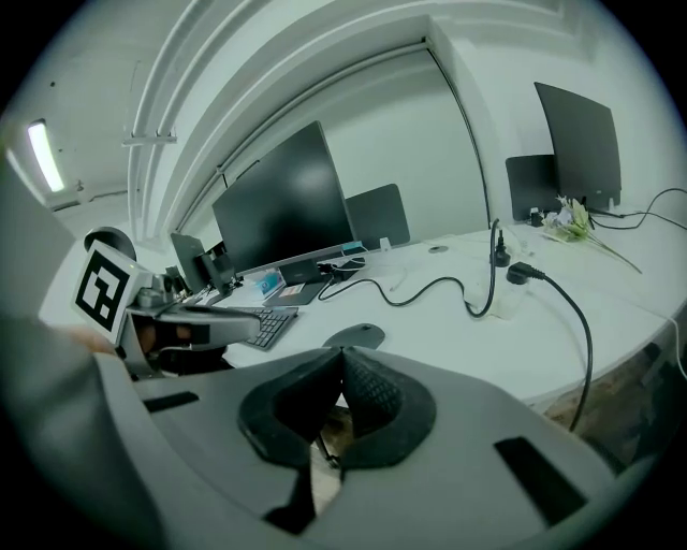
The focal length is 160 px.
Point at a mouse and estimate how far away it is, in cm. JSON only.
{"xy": [355, 335], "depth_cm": 25.5}
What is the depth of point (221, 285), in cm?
88.2
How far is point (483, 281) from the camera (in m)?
0.221
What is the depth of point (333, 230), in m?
0.383
